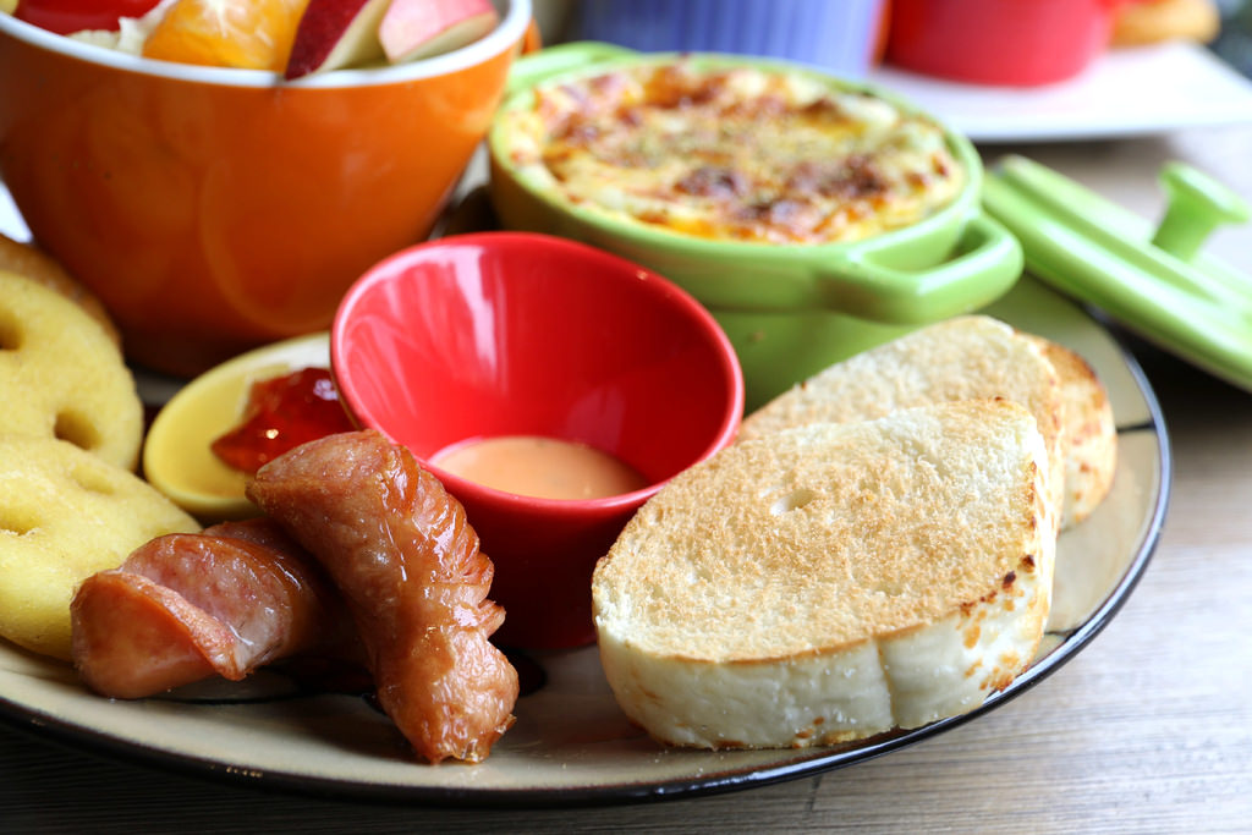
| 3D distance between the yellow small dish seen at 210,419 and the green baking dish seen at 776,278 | 11.5 centimeters |
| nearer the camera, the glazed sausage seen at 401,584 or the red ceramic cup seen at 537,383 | the glazed sausage |
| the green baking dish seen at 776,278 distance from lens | 34.2 centimeters |
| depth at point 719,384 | 32.6 centimeters |
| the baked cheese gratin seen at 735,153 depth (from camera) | 38.8 centimeters |
